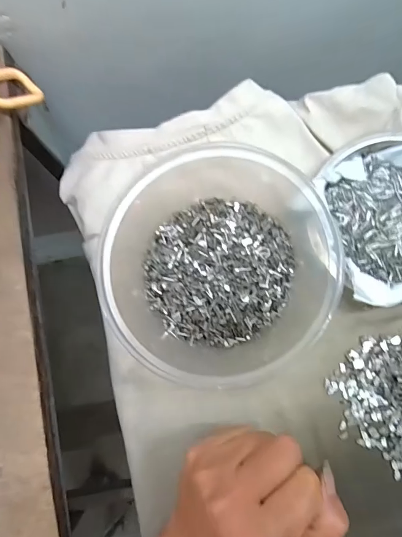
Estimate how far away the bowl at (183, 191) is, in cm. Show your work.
Edges: (98, 264), (343, 264)
True span ≈ 16.6 cm
Span in pixels = 343 − 98 = 245 px
Focal length ≈ 370 px
Distance from the camera = focal length × true span ÷ span in pixels = 370 × 16.6 ÷ 245 = 25.1 cm
